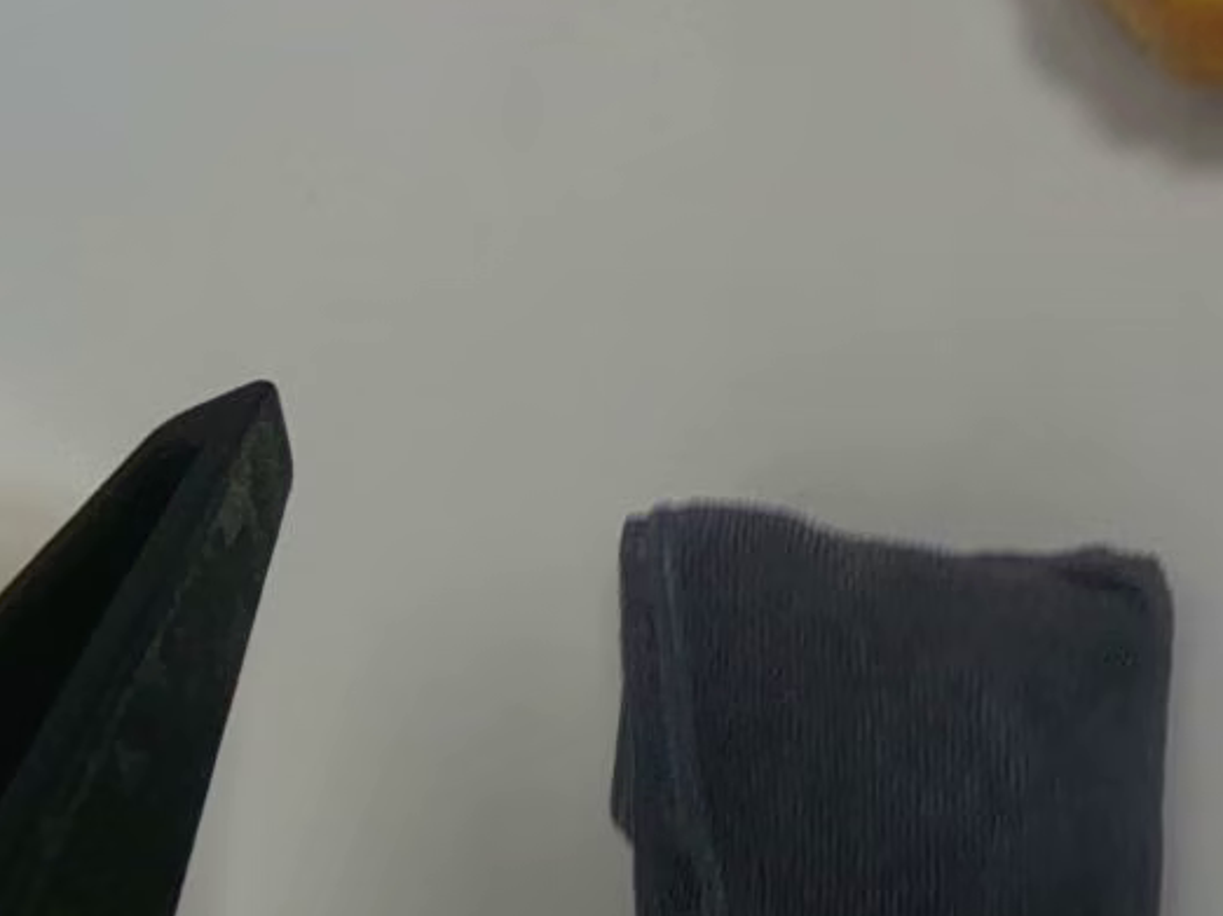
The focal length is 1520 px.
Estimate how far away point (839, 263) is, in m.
0.274
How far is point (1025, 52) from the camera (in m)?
0.260
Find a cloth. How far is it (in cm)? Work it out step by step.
Position in the image: (896, 842)
Opposite edges: (632, 852), (1163, 872)
Apparent span = sqrt((1163 - 632)^2 + (872 - 852)^2) = 531 px
True span ≈ 8.7 cm
Distance from the camera = focal length * true span / apparent span = 1520 * 8.7 / 531 = 24.9 cm
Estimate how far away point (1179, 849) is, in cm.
25.7
